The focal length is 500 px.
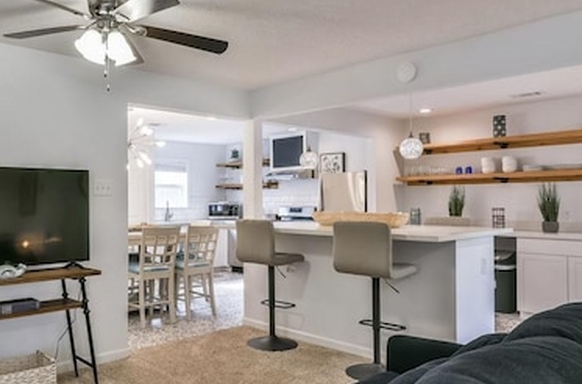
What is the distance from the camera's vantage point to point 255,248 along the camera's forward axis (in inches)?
164

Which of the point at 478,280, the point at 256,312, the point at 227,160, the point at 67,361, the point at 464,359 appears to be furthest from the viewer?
the point at 227,160

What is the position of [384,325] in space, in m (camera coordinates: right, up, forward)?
(0.69, -1.01, 3.94)

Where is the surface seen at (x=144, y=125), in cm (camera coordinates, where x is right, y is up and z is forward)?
(-198, 89, 659)

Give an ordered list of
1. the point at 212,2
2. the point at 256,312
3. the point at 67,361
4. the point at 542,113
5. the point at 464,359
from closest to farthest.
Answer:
the point at 464,359
the point at 212,2
the point at 67,361
the point at 256,312
the point at 542,113

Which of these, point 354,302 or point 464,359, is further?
point 354,302

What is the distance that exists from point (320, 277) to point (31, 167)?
2.51m

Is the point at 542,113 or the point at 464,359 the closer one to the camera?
the point at 464,359

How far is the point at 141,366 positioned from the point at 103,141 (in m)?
1.72

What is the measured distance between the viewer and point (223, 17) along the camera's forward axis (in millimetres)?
2953

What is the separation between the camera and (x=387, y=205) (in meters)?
6.87

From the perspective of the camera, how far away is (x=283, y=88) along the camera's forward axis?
15.4ft

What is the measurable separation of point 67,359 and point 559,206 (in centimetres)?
528

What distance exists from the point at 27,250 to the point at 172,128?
15.0ft

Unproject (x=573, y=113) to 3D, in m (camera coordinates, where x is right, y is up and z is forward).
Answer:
(2.96, 0.83, 5.93)

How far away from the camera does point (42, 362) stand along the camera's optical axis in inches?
120

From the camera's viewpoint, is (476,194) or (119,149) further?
(476,194)

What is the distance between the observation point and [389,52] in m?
3.83

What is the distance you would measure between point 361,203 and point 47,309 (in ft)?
9.43

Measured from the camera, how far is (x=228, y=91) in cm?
474

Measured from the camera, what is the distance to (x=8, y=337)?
10.4 feet

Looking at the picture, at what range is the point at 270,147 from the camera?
320 inches

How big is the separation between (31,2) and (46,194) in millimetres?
1203
